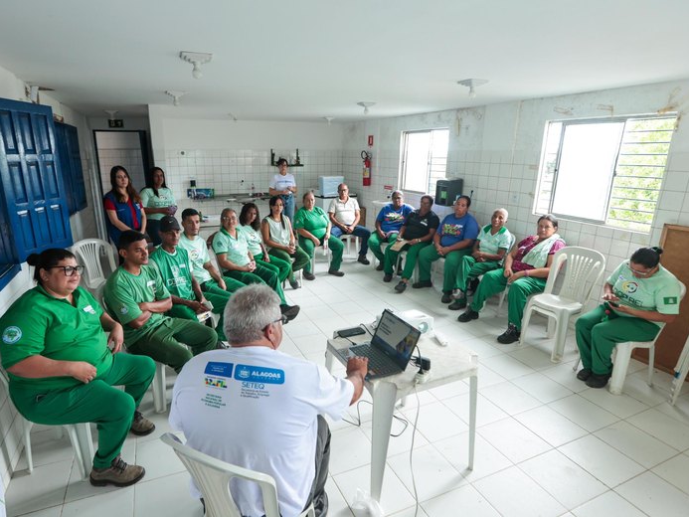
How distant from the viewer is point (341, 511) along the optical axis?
1.88 meters

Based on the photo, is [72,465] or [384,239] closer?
[72,465]

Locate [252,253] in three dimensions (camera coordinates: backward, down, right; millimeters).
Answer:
(-4138, -58, -995)

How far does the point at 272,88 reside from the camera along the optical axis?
12.2 feet

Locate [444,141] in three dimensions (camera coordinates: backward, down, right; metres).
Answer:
(-5.75, -1.68, 1.42)

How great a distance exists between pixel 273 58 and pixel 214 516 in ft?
8.13

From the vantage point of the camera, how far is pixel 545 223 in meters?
3.89

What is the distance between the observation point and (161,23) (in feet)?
5.93

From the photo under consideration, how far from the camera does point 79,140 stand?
6.12m

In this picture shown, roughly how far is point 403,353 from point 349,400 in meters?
0.49

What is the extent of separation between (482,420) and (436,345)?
0.82 metres

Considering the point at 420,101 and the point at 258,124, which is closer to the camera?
the point at 420,101

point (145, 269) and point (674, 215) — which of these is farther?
point (674, 215)

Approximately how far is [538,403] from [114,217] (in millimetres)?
4242

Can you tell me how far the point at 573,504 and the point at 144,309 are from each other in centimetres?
259

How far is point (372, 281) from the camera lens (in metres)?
5.21

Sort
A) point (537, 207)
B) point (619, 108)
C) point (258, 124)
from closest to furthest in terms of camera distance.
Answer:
point (619, 108) → point (537, 207) → point (258, 124)

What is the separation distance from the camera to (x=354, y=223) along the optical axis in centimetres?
589

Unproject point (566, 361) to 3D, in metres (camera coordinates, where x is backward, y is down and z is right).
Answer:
(-3.37, 0.85, 1.82)

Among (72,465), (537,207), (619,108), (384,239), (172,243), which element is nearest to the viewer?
(72,465)

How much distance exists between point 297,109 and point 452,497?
494cm

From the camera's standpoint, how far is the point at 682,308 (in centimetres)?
318

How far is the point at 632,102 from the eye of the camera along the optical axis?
11.4ft
